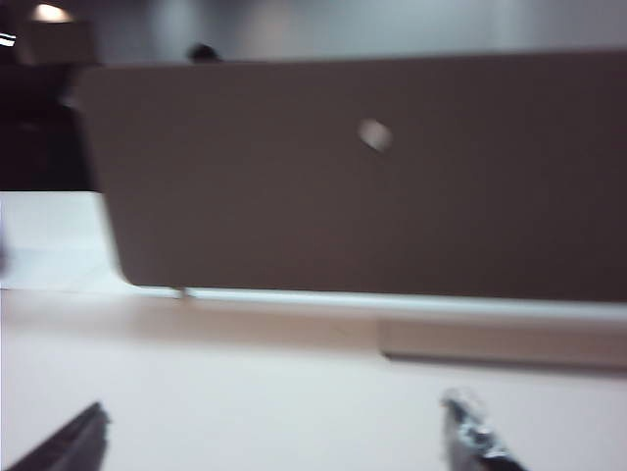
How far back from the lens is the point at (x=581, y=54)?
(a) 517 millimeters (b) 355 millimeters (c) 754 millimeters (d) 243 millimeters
a
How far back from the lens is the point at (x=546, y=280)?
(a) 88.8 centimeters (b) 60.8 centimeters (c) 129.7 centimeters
b
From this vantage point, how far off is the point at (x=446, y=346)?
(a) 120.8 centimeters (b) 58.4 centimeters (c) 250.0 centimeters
b
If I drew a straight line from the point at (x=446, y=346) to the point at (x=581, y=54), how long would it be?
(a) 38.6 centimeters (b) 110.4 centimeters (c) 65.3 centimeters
a
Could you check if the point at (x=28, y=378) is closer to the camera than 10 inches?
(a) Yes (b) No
b
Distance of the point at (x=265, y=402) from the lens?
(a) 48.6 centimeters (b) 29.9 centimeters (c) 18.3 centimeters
a
